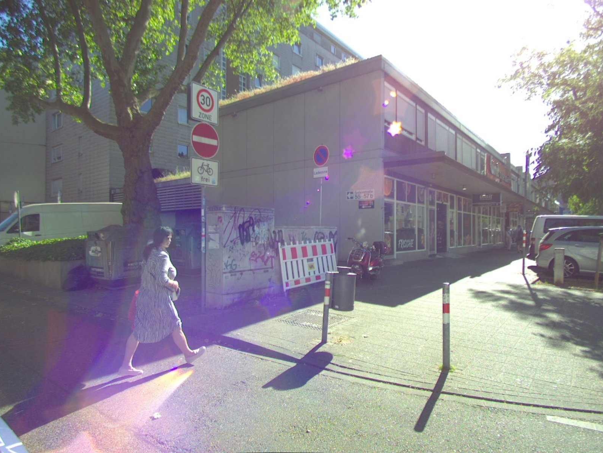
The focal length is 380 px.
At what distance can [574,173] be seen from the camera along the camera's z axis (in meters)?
11.0

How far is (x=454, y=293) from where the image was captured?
327 inches

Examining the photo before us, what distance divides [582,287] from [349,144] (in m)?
8.03

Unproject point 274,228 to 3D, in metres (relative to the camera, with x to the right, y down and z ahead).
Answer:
(-0.56, 0.05, 7.74)

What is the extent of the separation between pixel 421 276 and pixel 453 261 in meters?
6.03

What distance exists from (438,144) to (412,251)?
6.11 metres

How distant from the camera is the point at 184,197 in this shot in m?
20.2

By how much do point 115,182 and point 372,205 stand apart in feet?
65.0

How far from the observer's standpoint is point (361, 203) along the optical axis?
13.6 metres

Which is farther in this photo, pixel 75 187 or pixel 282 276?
pixel 75 187

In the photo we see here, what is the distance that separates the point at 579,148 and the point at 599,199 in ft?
4.36

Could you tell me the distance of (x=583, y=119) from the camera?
9302mm

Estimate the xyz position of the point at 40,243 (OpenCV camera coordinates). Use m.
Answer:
(-9.26, 0.60, 12.88)

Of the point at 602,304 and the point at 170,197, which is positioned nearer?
the point at 602,304

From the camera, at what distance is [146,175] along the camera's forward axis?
47.7ft

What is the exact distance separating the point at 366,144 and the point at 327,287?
6483mm

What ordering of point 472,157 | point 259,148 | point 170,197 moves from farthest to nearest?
1. point 472,157
2. point 170,197
3. point 259,148

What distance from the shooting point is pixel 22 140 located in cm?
3093

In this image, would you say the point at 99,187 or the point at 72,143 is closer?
the point at 99,187

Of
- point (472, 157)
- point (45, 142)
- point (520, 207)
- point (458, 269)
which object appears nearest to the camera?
point (458, 269)

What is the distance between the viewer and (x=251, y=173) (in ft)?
55.9

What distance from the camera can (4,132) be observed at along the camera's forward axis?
29968 mm

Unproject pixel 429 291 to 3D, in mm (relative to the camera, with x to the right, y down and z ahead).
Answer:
(2790, 1384, 8407)
